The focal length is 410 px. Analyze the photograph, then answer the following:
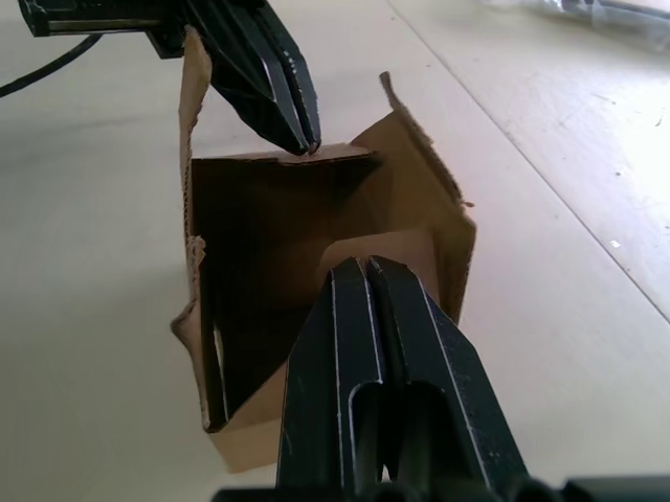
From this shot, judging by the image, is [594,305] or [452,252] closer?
[452,252]

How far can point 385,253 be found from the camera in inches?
4.25

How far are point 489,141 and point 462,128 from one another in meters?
0.02

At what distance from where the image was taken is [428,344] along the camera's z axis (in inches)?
2.55

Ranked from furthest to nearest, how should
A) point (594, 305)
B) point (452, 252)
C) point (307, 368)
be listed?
point (594, 305) > point (452, 252) > point (307, 368)

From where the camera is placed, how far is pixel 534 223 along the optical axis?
0.763 ft

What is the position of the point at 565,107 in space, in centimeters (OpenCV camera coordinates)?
(17.4, -10.9, 30.6)

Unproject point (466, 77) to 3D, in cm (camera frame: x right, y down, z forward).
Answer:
(10.1, -13.5, 31.6)

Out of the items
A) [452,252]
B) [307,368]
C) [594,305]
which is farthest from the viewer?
[594,305]

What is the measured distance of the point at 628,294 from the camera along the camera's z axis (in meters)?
0.21

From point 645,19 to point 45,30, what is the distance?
1.554ft

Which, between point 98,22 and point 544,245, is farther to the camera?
point 544,245

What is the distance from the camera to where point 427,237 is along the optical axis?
11.0 centimetres

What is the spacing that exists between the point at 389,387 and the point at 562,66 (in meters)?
0.38

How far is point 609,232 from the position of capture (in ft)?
0.77

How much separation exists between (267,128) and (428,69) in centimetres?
22.8

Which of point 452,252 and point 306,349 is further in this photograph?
point 452,252

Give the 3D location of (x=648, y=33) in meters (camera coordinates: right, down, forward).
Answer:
(0.293, -0.204, 0.378)

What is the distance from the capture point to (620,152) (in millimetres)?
280

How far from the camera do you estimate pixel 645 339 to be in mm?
192

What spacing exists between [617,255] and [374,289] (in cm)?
20.6

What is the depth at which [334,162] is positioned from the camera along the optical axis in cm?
15.0
